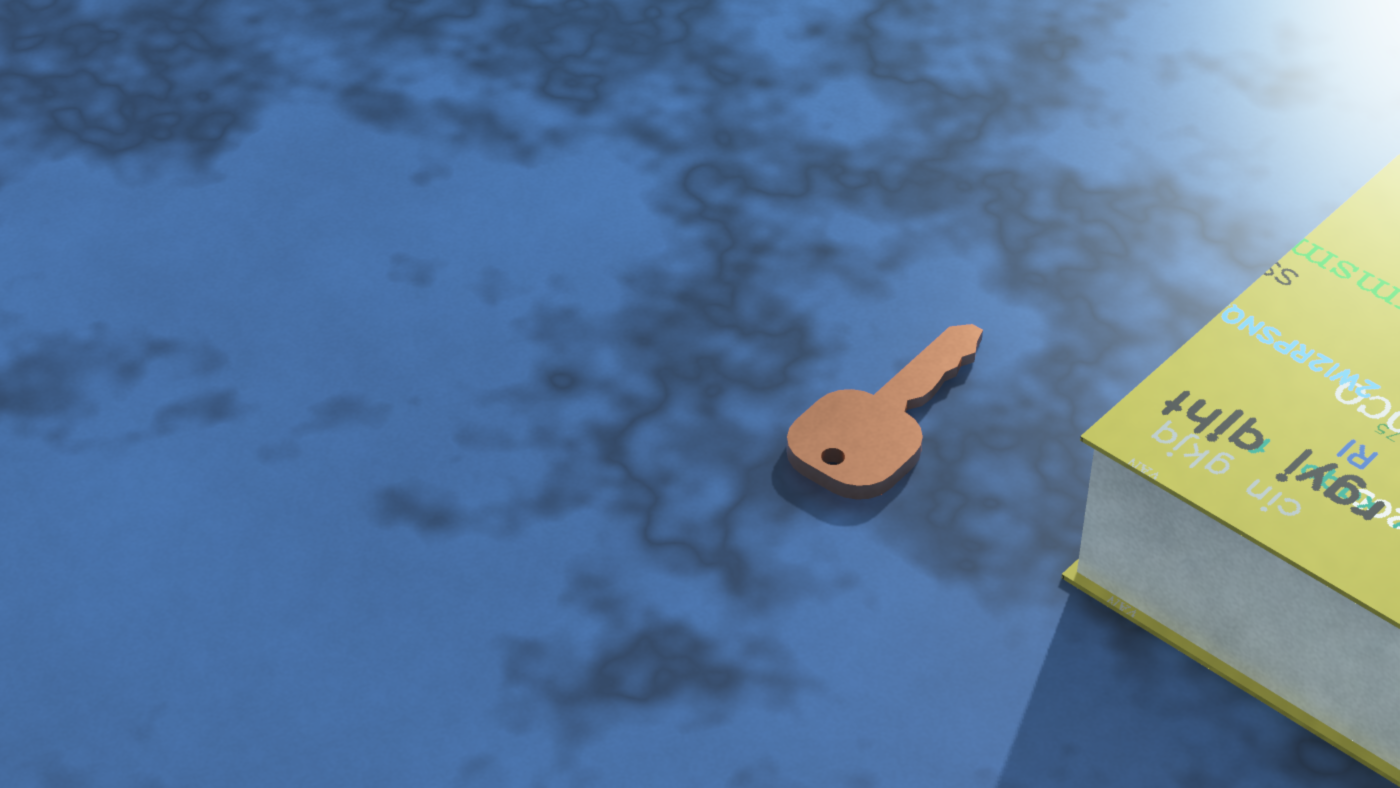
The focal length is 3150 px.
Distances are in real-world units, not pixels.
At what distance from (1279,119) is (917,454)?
11.6 cm

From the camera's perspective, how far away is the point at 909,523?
515 mm

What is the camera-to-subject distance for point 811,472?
1.706 feet

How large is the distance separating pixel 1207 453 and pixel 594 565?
100mm

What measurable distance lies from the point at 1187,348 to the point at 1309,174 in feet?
0.308

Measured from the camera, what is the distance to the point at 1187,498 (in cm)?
47.4

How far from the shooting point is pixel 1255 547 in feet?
1.551

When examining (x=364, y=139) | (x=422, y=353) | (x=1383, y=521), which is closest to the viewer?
(x=1383, y=521)

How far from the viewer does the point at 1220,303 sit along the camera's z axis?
553mm

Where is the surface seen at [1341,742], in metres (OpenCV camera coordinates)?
(0.098, 0.053, 0.481)

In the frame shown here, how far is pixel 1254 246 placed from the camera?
564 mm

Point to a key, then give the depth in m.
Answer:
(876,422), 0.526 m

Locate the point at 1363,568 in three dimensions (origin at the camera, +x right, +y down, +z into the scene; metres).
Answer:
(0.098, 0.026, 0.465)

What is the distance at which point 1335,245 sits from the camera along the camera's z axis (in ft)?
1.692

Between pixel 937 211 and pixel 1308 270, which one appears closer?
pixel 1308 270

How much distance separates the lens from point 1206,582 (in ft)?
1.592

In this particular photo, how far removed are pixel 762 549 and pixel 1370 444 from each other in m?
0.098
